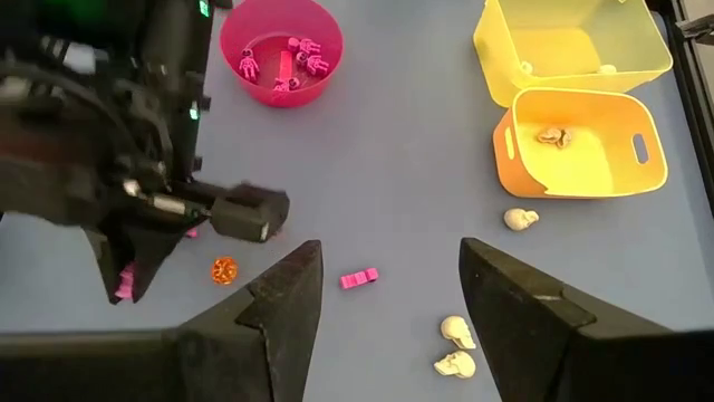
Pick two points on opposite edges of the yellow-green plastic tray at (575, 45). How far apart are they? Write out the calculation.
Real span: about 19.5 cm
Opposite edges: (477, 56), (659, 31)
Apparent span = sqrt((659 - 477)^2 + (56 - 31)^2) = 184 px
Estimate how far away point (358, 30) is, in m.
0.420
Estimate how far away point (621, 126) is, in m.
0.390
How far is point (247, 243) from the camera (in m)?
0.325
